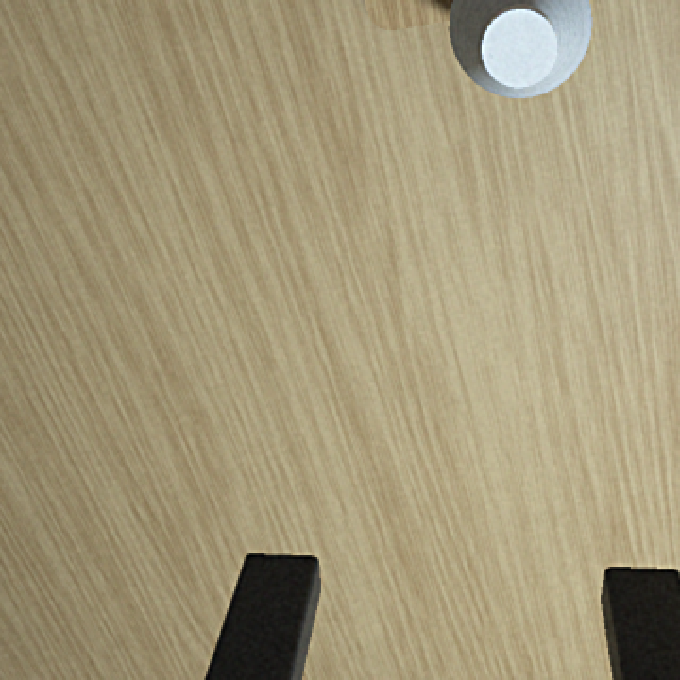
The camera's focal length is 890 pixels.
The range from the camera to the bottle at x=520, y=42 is 35.1 cm.
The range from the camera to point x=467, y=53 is 39.3 cm.
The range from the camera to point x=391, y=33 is 52.3 cm.
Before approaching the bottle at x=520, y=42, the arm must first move 1.7 cm to the right and 2.3 cm up.
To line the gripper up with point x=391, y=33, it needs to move 5.0 cm to the left.
